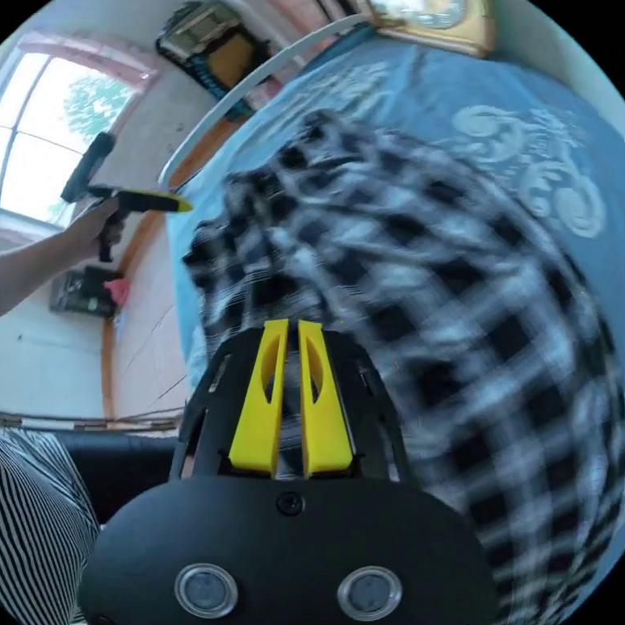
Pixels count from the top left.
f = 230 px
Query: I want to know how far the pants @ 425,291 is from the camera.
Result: 5.7 in
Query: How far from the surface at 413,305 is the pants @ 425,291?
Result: 0.5 in
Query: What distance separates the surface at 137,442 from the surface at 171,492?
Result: 12.0 in
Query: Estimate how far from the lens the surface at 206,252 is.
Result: 10.3 in
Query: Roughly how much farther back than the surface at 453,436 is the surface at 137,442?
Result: 4.1 in
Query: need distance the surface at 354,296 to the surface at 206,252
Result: 7.9 in
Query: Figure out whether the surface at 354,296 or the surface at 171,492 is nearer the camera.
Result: the surface at 171,492
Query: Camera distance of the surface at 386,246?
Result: 6.5 in
